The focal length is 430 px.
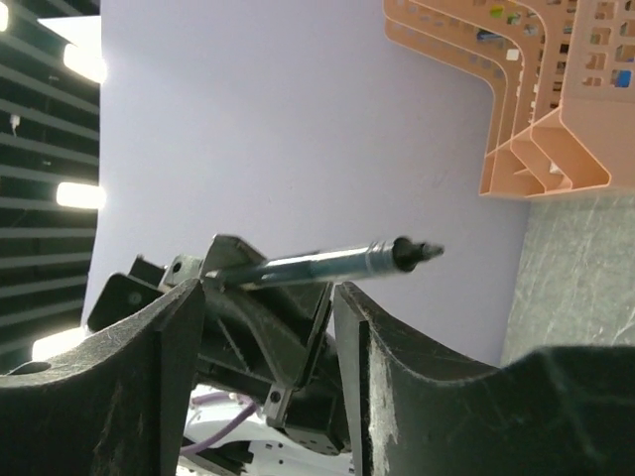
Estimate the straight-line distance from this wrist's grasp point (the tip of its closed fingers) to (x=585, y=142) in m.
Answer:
0.348

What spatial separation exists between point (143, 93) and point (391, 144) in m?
0.510

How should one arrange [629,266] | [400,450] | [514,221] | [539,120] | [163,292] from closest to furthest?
[400,450] → [163,292] → [629,266] → [539,120] → [514,221]

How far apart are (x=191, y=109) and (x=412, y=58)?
42.7 cm

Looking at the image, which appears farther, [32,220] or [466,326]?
[32,220]

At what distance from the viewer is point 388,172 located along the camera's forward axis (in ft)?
2.597

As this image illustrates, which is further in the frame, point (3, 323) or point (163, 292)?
point (3, 323)

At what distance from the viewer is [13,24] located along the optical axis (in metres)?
2.059

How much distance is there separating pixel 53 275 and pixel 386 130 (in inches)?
110.68

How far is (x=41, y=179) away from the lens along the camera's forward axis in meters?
2.476

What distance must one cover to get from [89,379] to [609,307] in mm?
484

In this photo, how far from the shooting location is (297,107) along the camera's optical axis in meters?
0.807

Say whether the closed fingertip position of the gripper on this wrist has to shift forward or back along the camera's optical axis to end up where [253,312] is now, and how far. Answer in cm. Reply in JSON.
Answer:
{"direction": "forward", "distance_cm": 2.4}

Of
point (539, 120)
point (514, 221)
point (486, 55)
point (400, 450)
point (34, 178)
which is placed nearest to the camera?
point (400, 450)

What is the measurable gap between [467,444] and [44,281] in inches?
128.68

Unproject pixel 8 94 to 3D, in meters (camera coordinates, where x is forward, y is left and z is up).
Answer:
(2.155, 1.649, 0.765)

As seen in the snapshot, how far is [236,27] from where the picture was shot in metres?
0.808

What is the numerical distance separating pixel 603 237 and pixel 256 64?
2.067 feet

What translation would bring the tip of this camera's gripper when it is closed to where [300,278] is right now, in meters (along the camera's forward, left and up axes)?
(-0.019, -0.012, 0.006)

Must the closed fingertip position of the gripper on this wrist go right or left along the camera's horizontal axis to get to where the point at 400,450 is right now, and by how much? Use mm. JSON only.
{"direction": "right", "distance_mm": 29}

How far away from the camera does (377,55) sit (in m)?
0.772

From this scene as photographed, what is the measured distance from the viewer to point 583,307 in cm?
48.4

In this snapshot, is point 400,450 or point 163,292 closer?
point 400,450

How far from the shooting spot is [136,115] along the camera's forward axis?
2.830ft

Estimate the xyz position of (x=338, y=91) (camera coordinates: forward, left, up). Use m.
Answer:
(0.791, -0.037, 0.268)

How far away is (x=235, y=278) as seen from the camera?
0.509ft

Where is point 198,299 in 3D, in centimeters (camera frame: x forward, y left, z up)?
(13.1, 3.7, -1.9)
